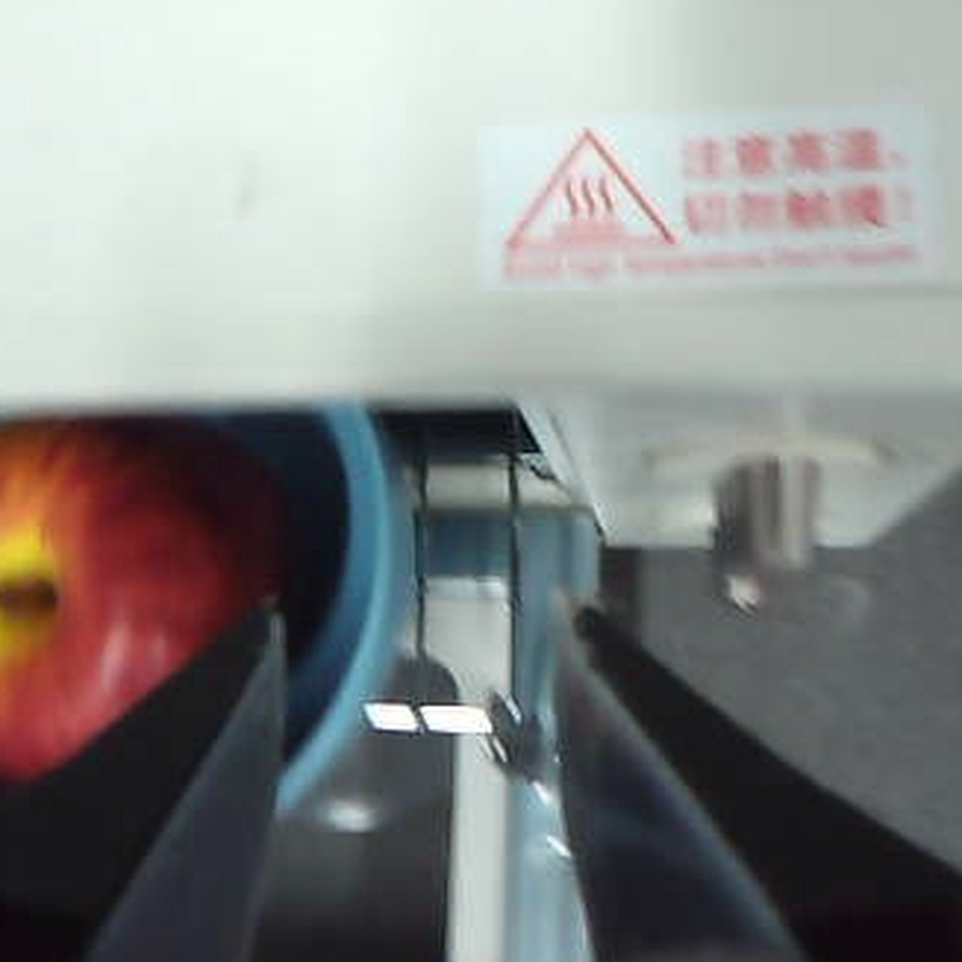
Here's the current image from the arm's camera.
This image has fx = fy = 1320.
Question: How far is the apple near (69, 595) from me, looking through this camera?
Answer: 242 millimetres

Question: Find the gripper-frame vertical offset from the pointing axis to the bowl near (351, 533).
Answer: 47 millimetres down

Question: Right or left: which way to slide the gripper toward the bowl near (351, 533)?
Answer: left

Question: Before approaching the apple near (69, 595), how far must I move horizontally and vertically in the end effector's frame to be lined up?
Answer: 65 millimetres to the left, 51 millimetres down

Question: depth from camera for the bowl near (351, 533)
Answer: 254 millimetres

